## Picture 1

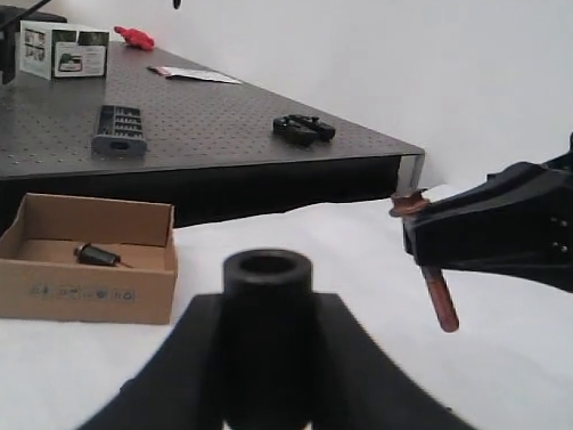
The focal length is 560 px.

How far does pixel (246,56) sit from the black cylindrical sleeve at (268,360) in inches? About 54.8 inches.
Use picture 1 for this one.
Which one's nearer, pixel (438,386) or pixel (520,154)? Pixel (438,386).
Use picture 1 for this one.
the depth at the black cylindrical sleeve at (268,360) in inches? About 4.1 inches.
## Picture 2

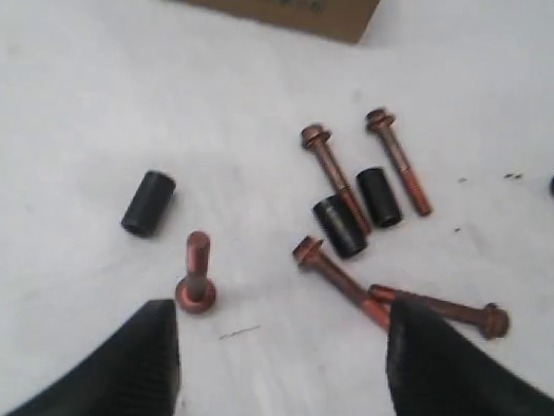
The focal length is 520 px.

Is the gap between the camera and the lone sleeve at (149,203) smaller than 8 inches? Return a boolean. False
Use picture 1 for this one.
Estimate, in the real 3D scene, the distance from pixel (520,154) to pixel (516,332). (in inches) About 16.5 inches.
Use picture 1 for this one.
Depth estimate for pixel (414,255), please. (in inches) About 10.8 inches.
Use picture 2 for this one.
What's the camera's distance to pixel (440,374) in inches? About 3.4 inches.
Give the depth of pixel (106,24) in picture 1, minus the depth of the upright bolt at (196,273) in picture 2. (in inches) 71.0 inches.
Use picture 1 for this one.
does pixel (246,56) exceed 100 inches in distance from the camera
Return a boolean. False
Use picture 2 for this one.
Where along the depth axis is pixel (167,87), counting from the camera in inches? About 12.7 inches.
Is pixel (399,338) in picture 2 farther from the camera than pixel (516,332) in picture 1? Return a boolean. False
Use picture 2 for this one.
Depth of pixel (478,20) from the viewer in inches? About 16.2 inches.
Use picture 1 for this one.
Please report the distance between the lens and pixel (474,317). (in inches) About 23.5 inches.
